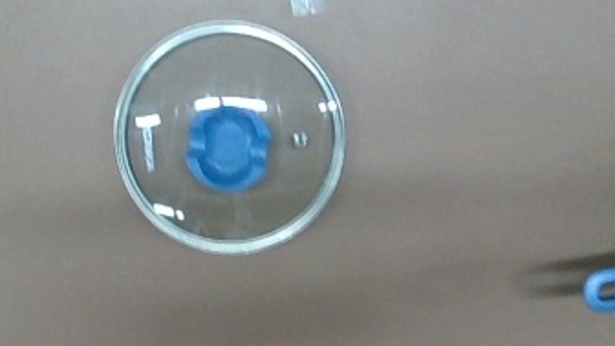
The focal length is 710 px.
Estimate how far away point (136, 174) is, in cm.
53.5
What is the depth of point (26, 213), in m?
0.540
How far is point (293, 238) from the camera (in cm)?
55.2
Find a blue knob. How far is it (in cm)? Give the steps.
Pixel: (227, 158)
Opposite edges: (223, 191), (233, 107)
Span in the image = √((233 − 223)² + (191 − 107)²) = 85 px
Physical span ≈ 5.8 cm
Depth = focal length × physical span / span in the image = 710 × 5.8 / 85 = 48.4 cm
